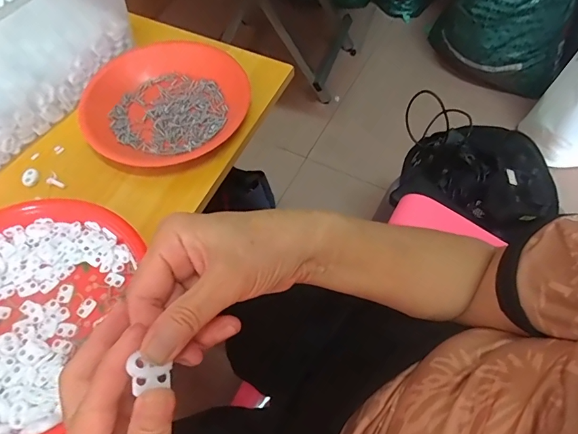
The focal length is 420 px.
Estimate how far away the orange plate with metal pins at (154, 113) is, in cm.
51.2
